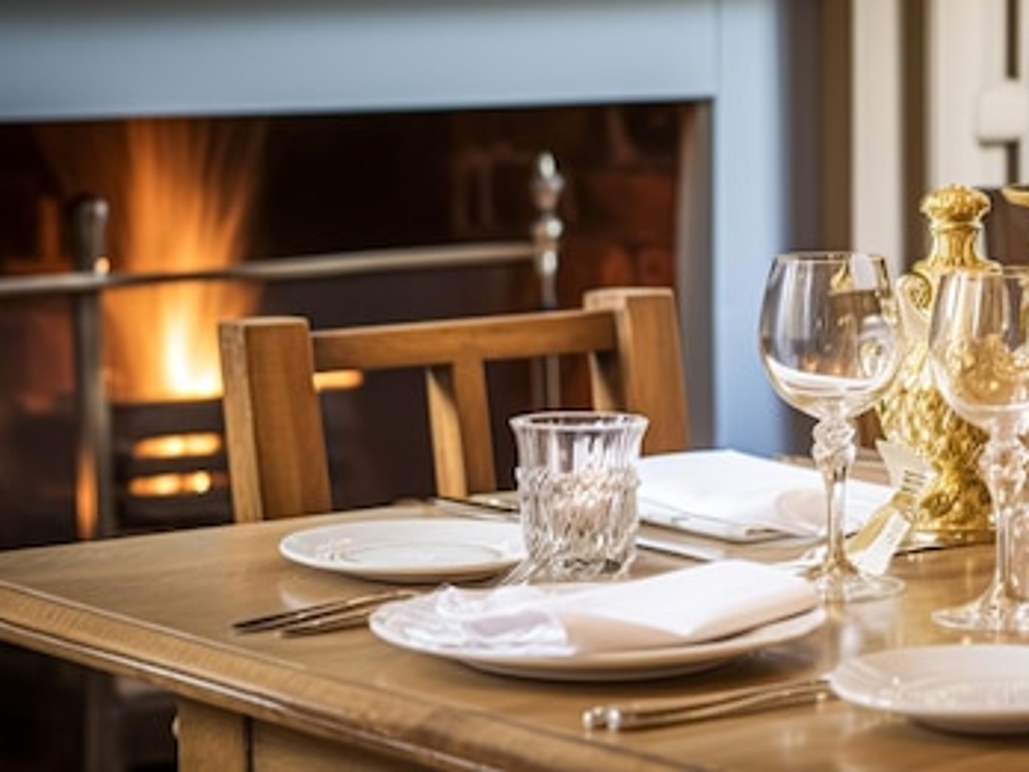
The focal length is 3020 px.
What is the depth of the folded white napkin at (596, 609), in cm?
175.0
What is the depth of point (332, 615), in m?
1.889
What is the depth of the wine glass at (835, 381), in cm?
204.9
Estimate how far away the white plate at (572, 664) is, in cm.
170.1
